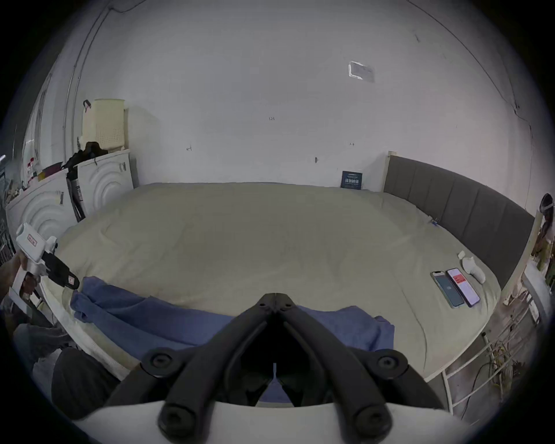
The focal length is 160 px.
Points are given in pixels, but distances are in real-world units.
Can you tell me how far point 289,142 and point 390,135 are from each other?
0.866m

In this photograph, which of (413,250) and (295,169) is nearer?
(413,250)

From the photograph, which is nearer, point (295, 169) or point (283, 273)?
point (283, 273)

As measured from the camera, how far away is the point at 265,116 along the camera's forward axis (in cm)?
101.5

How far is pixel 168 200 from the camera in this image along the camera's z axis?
77.4 cm

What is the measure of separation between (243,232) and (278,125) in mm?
909

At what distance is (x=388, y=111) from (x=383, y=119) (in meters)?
0.107

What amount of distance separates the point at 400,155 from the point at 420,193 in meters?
0.601

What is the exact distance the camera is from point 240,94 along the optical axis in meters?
0.931

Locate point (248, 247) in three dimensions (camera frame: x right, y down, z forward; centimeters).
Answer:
(-8.1, 6.8, 44.5)

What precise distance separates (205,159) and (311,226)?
1.028 metres

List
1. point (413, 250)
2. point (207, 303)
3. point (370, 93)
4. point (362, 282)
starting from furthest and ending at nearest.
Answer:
point (370, 93)
point (413, 250)
point (362, 282)
point (207, 303)

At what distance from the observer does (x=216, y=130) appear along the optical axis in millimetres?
1050

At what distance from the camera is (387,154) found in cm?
110.3

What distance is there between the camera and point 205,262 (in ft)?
1.240

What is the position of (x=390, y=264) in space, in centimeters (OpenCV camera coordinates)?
(32.4, 12.0, 38.8)

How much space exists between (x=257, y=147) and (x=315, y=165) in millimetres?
455

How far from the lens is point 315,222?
605mm

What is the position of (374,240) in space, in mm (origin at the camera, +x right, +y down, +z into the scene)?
(331, 60, 499)

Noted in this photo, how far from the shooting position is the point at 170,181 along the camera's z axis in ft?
3.993

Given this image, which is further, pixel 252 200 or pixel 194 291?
pixel 252 200

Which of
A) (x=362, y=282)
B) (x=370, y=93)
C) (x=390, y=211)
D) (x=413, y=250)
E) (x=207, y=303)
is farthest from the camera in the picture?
(x=370, y=93)

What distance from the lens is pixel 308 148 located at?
1.123m
